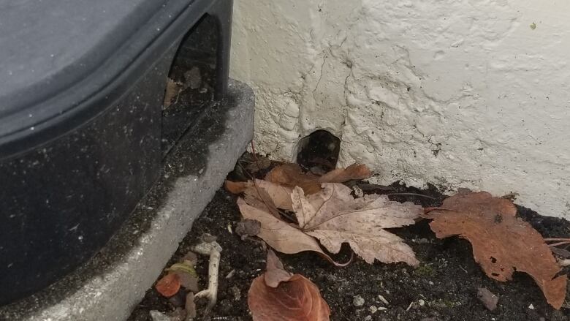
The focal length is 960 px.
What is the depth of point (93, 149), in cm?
41.5
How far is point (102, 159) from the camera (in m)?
0.424
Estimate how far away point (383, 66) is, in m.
0.531
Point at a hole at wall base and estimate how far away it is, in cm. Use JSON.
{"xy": [318, 151], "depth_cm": 61.3}
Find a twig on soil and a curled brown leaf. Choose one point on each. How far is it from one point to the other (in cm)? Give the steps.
Twig on soil: pixel (211, 270), depth ≈ 51.7 cm
Curled brown leaf: pixel (499, 240), depth ≈ 52.7 cm
Gap in the image plane ≈ 15.8 cm
Depth gap = 52.7 - 51.7 = 1.0 cm
Straight-line distance = sqrt(gap in the image plane^2 + depth gap^2) = sqrt(15.8^2 + 1.0^2) = 15.8 cm
